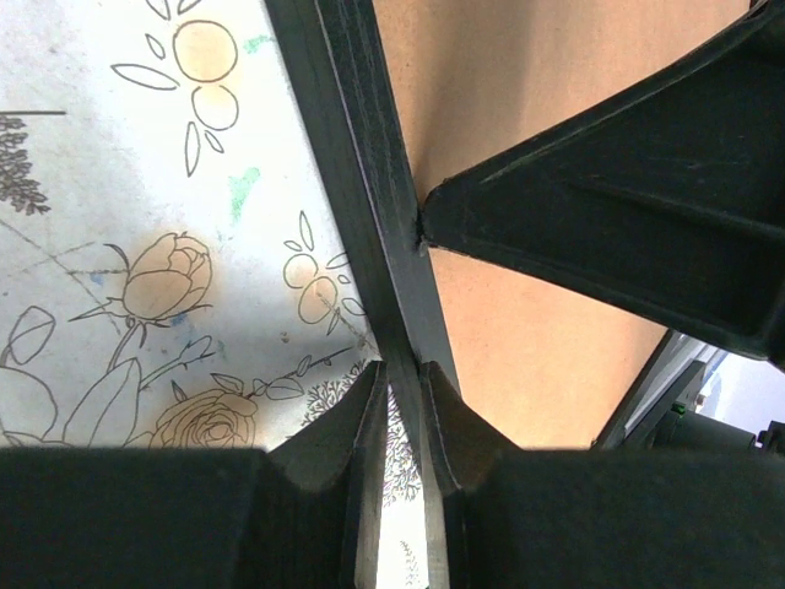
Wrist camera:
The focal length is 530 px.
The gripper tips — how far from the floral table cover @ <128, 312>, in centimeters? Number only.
7.3

